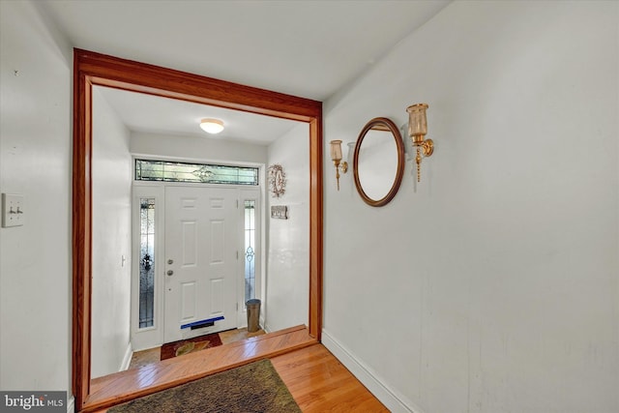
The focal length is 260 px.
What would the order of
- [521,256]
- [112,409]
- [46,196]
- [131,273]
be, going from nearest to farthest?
[521,256], [46,196], [112,409], [131,273]

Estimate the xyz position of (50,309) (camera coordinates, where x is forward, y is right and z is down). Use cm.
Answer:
(117, -118, 47)

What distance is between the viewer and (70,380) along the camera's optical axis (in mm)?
1364

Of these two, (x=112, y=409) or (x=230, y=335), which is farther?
(x=230, y=335)

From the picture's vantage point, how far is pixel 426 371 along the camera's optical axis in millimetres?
1249

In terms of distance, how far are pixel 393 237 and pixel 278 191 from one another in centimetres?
205

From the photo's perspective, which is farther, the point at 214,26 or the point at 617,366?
the point at 214,26

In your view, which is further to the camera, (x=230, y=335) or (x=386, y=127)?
(x=230, y=335)

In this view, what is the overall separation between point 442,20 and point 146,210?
3.46 metres

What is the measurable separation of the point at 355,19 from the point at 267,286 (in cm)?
322

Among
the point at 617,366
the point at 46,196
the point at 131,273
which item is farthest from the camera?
the point at 131,273

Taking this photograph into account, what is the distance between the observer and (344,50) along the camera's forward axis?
1465 millimetres

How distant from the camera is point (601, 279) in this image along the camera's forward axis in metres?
0.72

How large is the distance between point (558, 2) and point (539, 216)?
0.67m

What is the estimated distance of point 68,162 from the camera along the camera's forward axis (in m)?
1.36

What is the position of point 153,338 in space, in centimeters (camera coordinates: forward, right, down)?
(320, -195, 164)

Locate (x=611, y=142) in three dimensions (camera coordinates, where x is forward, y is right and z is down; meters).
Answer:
(0.70, 0.82, -0.17)

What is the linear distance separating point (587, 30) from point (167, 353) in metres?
4.12

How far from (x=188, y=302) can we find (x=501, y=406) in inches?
134

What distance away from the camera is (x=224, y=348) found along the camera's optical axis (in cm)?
203

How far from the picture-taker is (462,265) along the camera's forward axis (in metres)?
1.08

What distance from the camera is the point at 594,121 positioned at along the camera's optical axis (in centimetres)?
73

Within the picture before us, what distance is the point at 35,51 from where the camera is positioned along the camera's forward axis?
3.45 ft
